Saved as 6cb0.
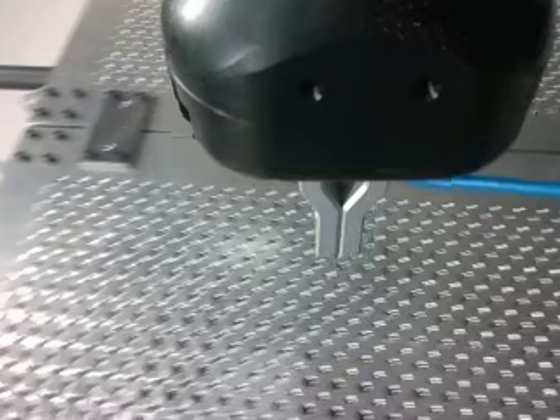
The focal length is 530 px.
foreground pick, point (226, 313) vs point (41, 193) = point (226, 313)
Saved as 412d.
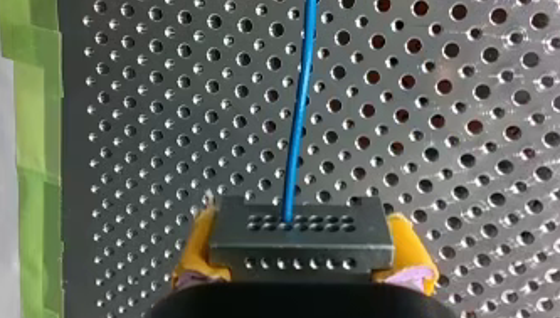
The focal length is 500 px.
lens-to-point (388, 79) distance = 28.9 cm
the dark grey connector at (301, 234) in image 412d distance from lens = 10.8 cm
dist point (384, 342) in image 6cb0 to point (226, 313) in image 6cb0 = 12.6 cm
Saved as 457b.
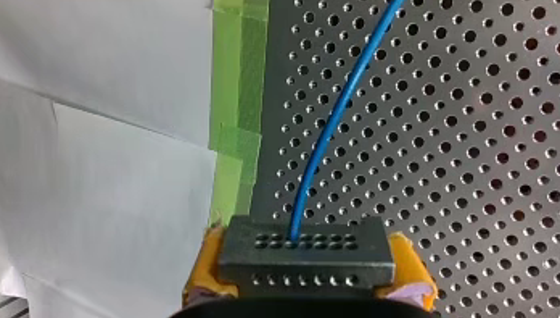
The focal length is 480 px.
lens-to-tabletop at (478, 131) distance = 35.0 cm
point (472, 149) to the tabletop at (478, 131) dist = 1.4 cm
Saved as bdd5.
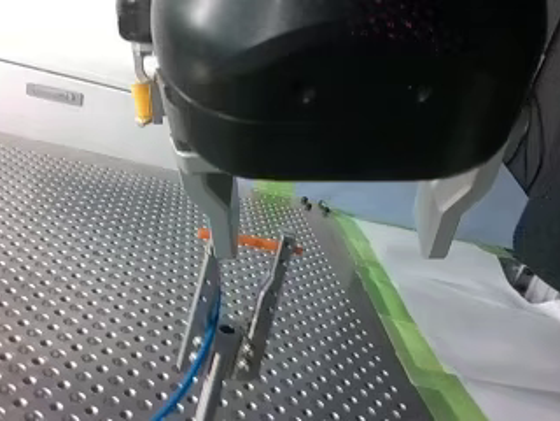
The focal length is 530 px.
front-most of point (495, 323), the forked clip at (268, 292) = the forked clip at (268, 292)
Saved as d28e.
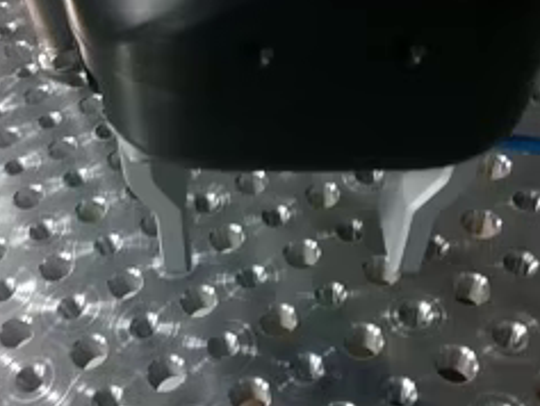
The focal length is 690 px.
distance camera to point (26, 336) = 16.4 cm
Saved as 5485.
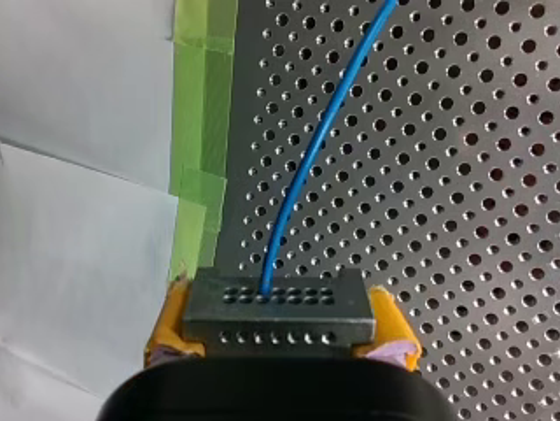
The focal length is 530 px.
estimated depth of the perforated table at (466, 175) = 35.7 cm
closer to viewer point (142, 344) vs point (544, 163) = point (544, 163)
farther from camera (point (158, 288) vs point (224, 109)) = point (158, 288)
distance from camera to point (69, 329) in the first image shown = 42.8 cm
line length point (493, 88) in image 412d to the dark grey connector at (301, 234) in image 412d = 20.6 cm
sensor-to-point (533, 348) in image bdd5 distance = 59.1 cm
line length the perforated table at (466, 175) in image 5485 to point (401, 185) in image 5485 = 4.3 cm
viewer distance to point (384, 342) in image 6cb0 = 40.2 cm
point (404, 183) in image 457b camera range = 38.1 cm
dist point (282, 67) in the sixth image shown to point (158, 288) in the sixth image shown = 22.5 cm
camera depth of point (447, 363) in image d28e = 15.4 cm
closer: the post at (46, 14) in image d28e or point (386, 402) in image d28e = point (386, 402) in image d28e
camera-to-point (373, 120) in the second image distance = 29.9 cm
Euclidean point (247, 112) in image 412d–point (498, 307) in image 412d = 19.7 cm
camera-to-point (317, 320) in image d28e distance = 16.0 cm
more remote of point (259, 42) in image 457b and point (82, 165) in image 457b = point (82, 165) in image 457b
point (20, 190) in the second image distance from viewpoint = 40.4 cm
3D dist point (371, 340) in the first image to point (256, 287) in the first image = 10.2 cm
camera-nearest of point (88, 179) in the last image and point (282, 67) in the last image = point (282, 67) in the last image
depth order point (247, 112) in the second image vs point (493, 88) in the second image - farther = point (247, 112) in the second image
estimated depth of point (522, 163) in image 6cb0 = 49.2 cm
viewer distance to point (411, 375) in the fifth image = 14.9 cm
